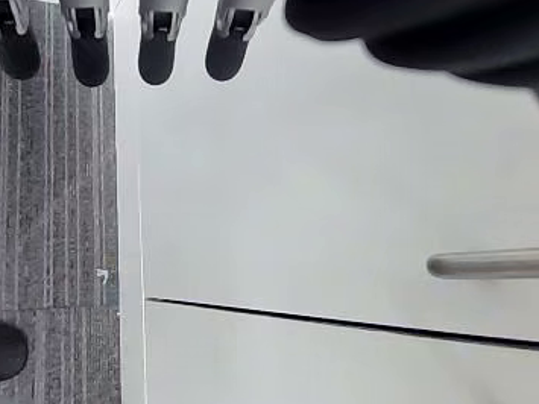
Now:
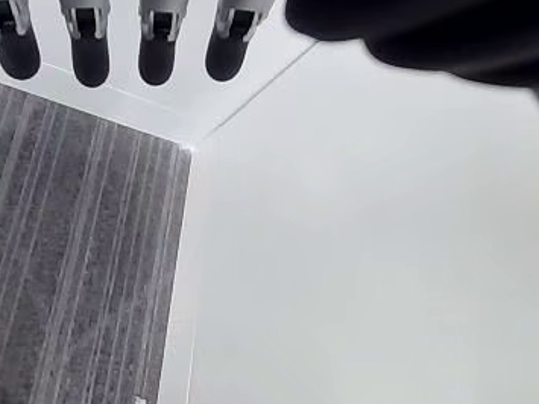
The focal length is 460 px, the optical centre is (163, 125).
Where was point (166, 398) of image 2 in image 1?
[125, 265]
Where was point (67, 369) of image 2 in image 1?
[22, 258]
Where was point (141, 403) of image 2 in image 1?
[104, 273]
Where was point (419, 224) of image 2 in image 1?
hidden
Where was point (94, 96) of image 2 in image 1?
out of view
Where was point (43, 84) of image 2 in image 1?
out of view
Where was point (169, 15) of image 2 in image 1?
on the gripper
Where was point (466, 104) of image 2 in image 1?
out of view
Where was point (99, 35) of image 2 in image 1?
on the gripper
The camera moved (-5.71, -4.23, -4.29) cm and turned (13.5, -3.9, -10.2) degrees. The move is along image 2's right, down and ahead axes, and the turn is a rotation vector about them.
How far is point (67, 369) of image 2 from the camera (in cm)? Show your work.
Same point in image 1: (22, 258)
Lens distortion: small
With the camera's turn undone = (22, 258) rotated by (-13.5, 3.9, 10.2) degrees = (11, 354)
Disparity in x = 11 − 67 = -56 px
Pixels from centre = 11 − 163 = -152 px
Depth = (focal length × move right − pixels from centre × move ahead) / disparity = (460 × (-5.71) − (-152) × (-4.29)) / (-56) = (-2626.6 − 652.08) / (-56) = -3278.68 / (-56) = 58.5 cm
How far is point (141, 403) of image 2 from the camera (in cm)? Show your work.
Same point in image 1: (104, 273)
Lens distortion: small
With the camera's turn undone = (104, 273) rotated by (-13.5, 3.9, 10.2) degrees = (93, 390)
Disparity in x = 93 − 141 = -48 px
Pixels from centre = 93 − 163 = -70 px
Depth = (focal length × move right − pixels from centre × move ahead) / disparity = (460 × (-5.71) − (-70) × (-4.29)) / (-48) = (-2626.6 − 300.3) / (-48) = -2926.9 / (-48) = 61.0 cm
